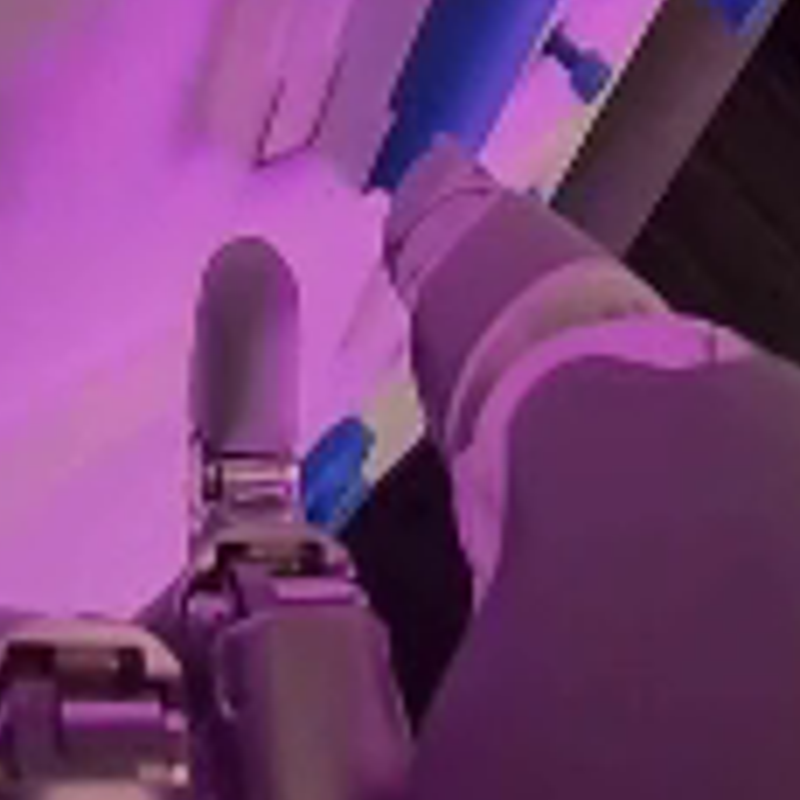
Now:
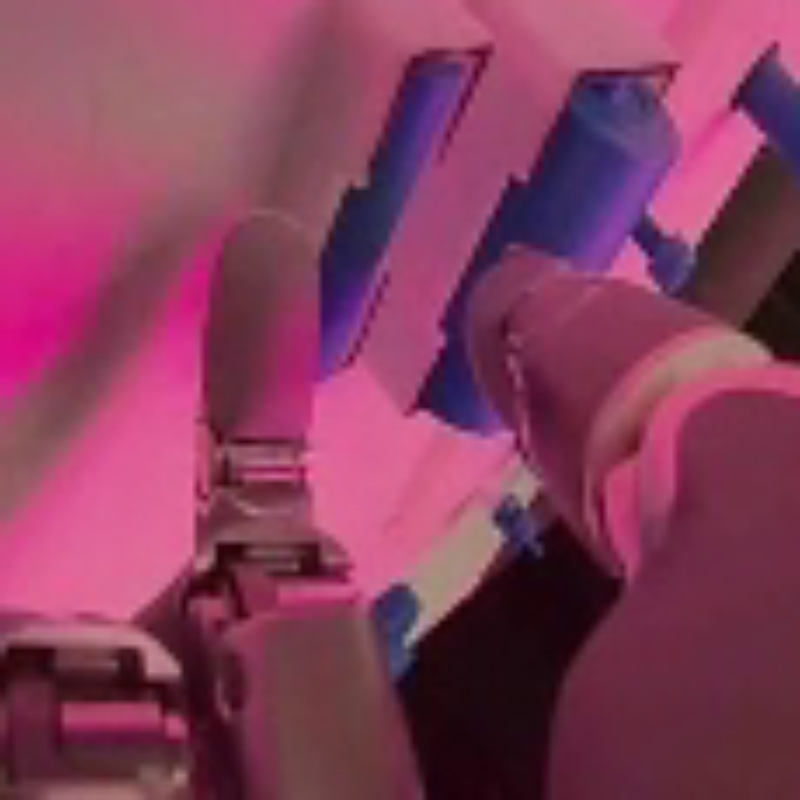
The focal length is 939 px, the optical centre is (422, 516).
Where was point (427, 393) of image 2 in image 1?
[379, 170]
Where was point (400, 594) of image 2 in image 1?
[356, 426]
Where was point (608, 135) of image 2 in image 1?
out of view
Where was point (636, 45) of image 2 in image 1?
out of view
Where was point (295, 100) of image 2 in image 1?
out of view
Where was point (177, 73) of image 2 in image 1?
out of view
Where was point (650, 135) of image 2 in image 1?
out of view
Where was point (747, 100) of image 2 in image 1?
out of view
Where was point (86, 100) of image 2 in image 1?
out of view
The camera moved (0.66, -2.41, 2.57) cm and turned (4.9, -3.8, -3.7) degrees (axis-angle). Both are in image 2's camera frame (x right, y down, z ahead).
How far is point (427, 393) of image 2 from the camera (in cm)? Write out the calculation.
Same point in image 1: (379, 170)
Lens distortion: too large to triangulate
Depth by eye ≈ 17.6 cm
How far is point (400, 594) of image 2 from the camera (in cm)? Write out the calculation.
Same point in image 1: (356, 426)
Lens distortion: too large to triangulate
Depth by eye ≈ 36.7 cm
